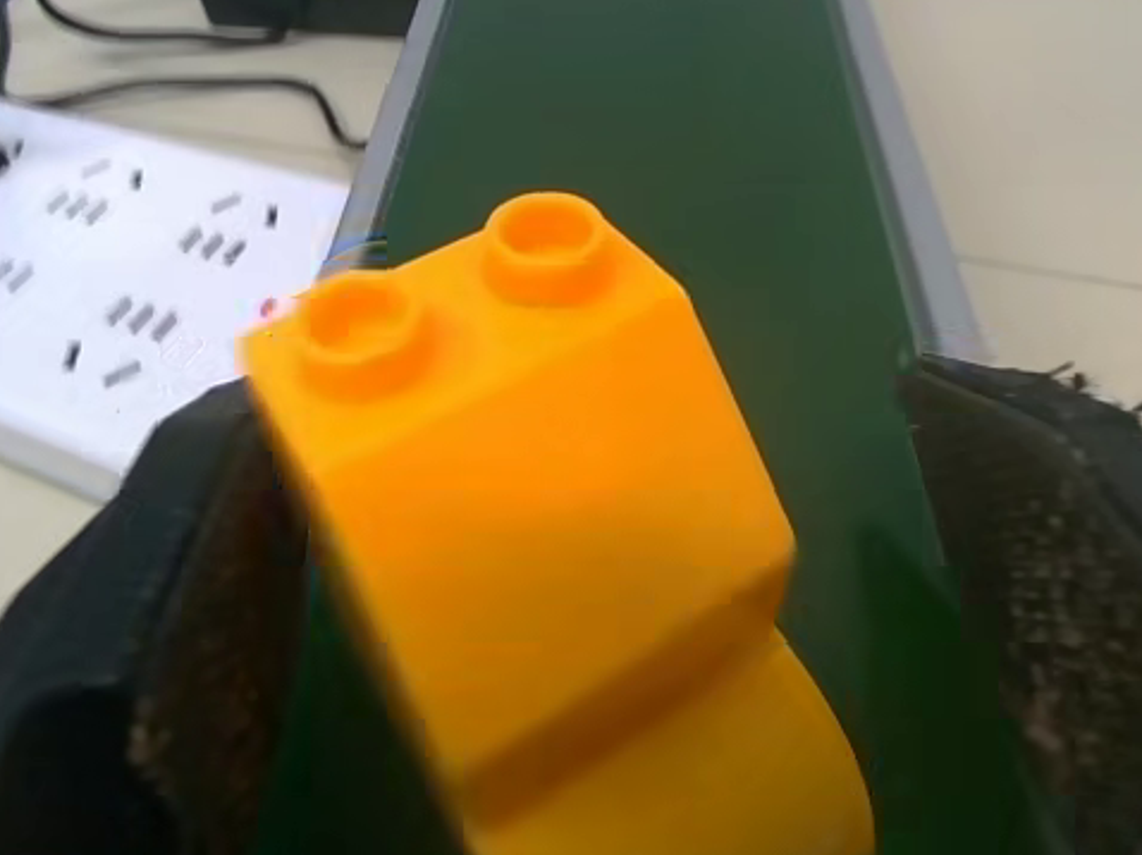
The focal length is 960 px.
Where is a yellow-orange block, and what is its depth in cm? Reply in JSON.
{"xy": [505, 416], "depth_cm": 7.6}
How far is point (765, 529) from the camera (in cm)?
7.9
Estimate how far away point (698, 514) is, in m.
0.078
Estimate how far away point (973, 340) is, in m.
0.136
